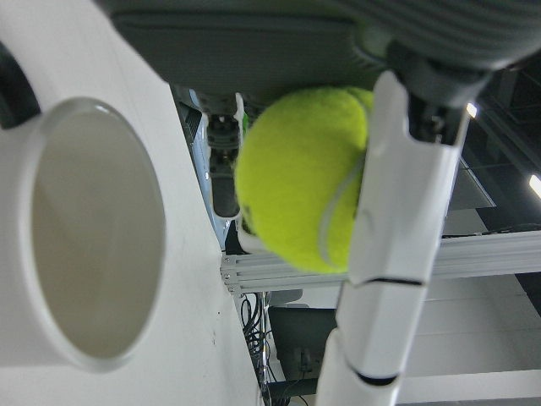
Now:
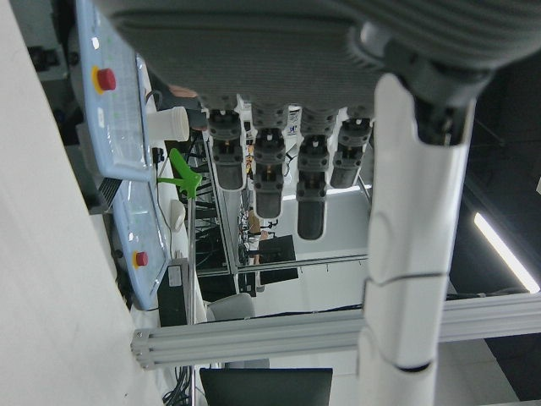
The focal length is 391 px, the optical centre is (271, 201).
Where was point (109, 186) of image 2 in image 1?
[192, 121]
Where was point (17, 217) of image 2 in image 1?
[139, 124]
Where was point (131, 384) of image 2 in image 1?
[221, 305]
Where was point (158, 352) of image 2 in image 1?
[242, 276]
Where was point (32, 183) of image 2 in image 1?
[147, 96]
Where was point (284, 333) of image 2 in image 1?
hidden
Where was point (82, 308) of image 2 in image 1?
[186, 223]
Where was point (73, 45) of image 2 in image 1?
out of view
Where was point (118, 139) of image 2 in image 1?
hidden
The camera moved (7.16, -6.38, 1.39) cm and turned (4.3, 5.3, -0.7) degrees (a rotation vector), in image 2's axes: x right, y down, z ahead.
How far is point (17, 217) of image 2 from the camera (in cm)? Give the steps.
Match in image 1: (139, 124)
Lens distortion: small
With the camera's turn undone = (139, 124) rotated by (-4.3, -5.3, 0.7) degrees = (100, 150)
Disparity in x = 100 − 17 = 83 px
Pixels from centre = 100 − 271 = -171 px
Depth = (focal length × move right − pixels from centre × move ahead) / disparity = (391 × 7.16 − (-171) × 1.39) / 83 = (2799.56 − (-237.69)) / 83 = 3037.25 / 83 = 36.6 cm
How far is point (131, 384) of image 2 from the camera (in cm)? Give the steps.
Match in image 1: (221, 305)
Lens distortion: small
With the camera's turn undone = (221, 305) rotated by (-4.3, -5.3, 0.7) degrees = (181, 338)
Disparity in x = 181 − 131 = 50 px
Pixels from centre = 181 − 271 = -90 px
Depth = (focal length × move right − pixels from centre × move ahead) / disparity = (391 × 7.16 − (-90) × 1.39) / 50 = (2799.56 − (-125.1)) / 50 = 2924.66 / 50 = 58.5 cm
